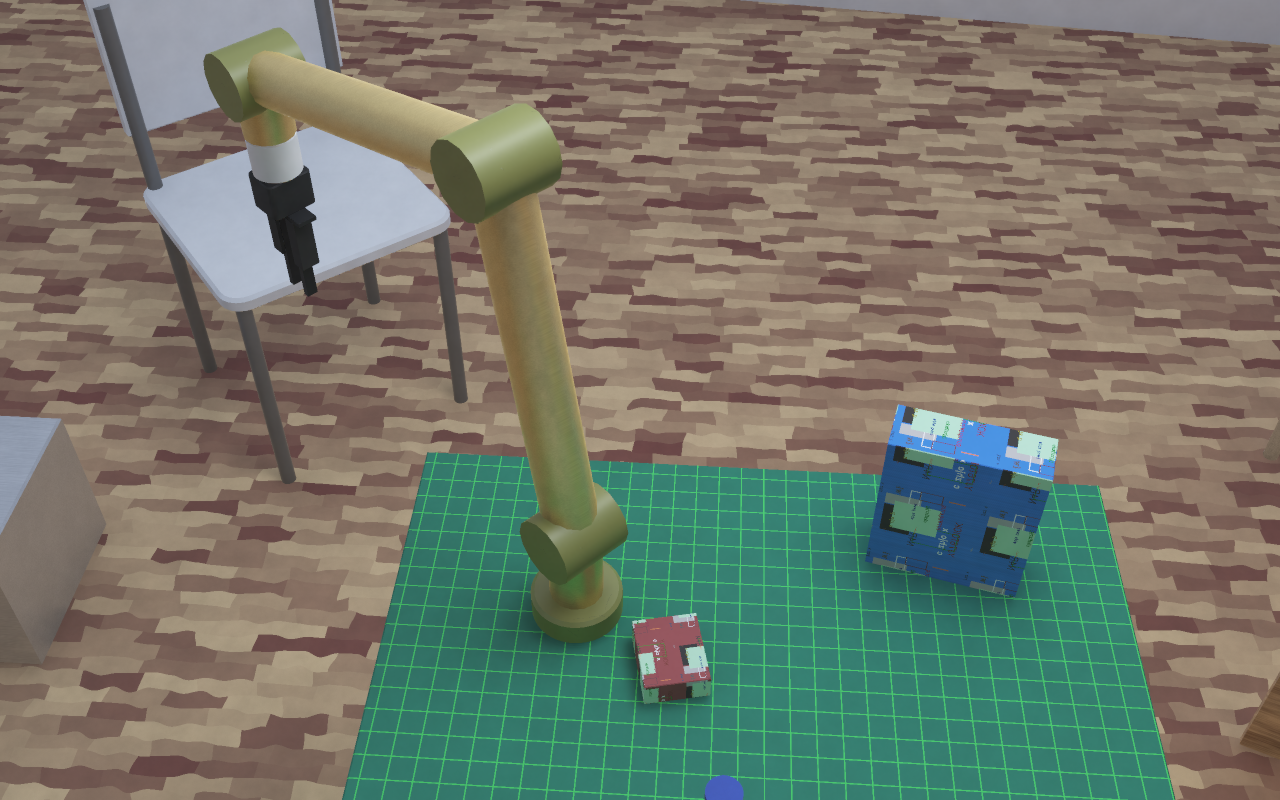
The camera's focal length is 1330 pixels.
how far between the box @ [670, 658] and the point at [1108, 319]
approx 6 ft
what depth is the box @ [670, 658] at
Looks like 4 ft.
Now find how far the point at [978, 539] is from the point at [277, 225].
It's about 3 ft.
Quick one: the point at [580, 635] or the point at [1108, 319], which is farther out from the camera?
Farther: the point at [1108, 319]
